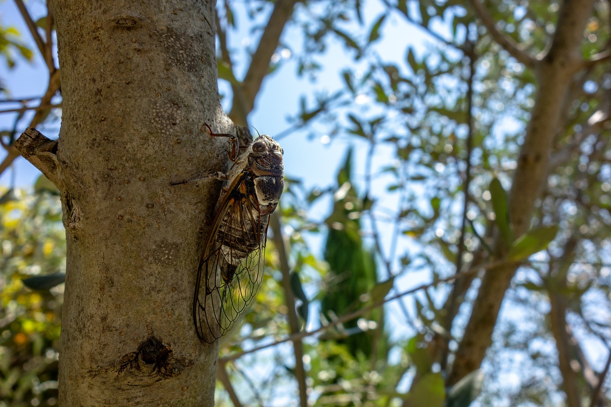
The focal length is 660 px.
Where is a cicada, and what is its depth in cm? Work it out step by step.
Pixel: (237, 237)
Edges: (211, 342), (262, 135)
Size in pixels = √((262 - 211)² + (342 - 135)²) = 213 px
Physical size ≈ 4.8 cm
Depth = focal length × physical size / size in pixels = 660 × 4.8 / 213 = 14.9 cm
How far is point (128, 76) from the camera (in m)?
0.122
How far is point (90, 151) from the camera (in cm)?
12.1
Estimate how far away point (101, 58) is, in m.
0.123
